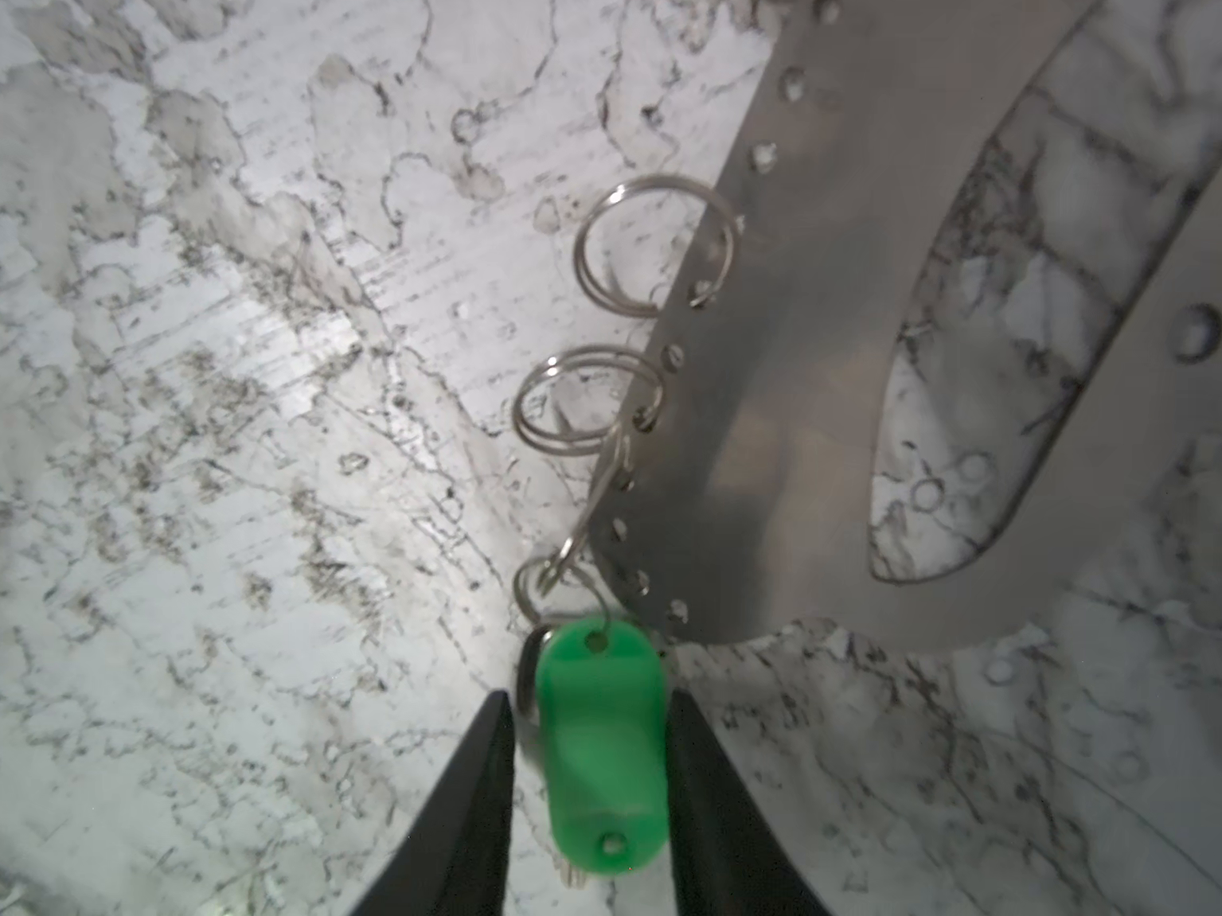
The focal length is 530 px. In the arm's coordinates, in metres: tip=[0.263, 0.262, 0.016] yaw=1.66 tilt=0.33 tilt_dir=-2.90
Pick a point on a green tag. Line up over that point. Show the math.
Green tag: at (601, 755)
Where the gripper would land: (585, 724)
Gap right in the image ≈ 0.003 m
Gap up in the image ≈ -0.001 m
Image right, in the arm's axes = (cos(yaw), sin(yaw)) = (cos(1.66), sin(1.66)) = (-0.089, 0.996)
Image up, in the arm's axes = (-sin(yaw), cos(yaw)) = (-0.996, -0.089)
Move = gap right × image right + gap up × image up = 0.003 × (-0.089, 0.996) + (-0.001) × (-0.996, -0.089) = (0.001, 0.003) m
New position = tip + move = (0.263, 0.262) + (0.001, 0.003) = (0.264, 0.265) m
Distance to move = √(0.001² + 0.003²) = 0.003 m
Already lined up (within 0.02 m)? 0.003 < 0.02, so yes
